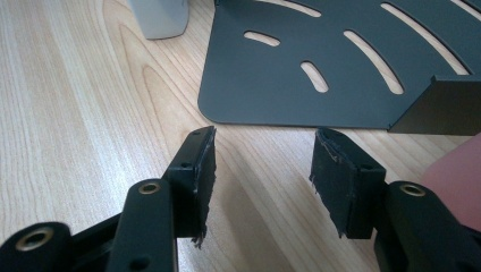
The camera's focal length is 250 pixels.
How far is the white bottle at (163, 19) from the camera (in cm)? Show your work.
Actual size ~ 3.3 cm
Edges: (137, 19), (187, 19)
Apparent size = 187 - 137 = 50 px
Distance = focal length * actual size / apparent size = 250 * 3.3 / 50 = 16.5 cm
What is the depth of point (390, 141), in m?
0.124
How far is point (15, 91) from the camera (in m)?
0.157
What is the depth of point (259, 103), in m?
0.139
